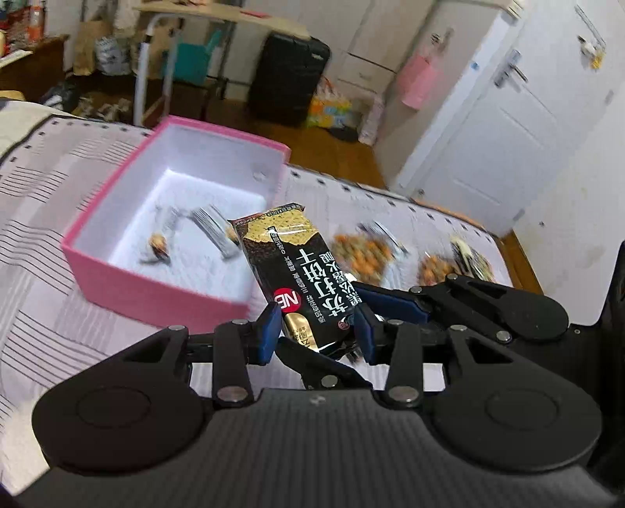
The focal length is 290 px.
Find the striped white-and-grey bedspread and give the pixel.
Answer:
(47, 203)

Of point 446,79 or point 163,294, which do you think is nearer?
point 163,294

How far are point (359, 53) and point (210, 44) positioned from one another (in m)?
0.89

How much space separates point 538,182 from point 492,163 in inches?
17.24

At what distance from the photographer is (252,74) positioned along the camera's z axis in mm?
1539

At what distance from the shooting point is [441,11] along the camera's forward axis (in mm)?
1204

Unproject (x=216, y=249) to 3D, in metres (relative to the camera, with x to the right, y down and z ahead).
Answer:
(-0.142, 0.011, 0.401)

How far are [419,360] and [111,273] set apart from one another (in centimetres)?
26.1

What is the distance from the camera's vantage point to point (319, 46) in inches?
50.85

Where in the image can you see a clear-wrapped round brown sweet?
[158, 244]

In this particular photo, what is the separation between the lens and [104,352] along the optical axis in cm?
24.7

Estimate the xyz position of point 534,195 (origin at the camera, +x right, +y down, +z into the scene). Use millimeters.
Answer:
(1447, -299, 1521)

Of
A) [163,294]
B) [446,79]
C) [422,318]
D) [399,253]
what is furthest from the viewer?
[446,79]

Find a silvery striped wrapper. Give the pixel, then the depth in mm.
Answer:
(213, 231), 397 mm

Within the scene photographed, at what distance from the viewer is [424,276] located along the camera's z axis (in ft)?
1.60

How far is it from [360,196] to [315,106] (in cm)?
126.9

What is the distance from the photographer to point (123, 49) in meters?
1.05

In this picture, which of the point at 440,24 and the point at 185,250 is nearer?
the point at 185,250

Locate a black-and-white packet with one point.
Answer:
[469, 254]

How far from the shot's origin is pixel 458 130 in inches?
50.10

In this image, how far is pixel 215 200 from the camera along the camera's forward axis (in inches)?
18.28
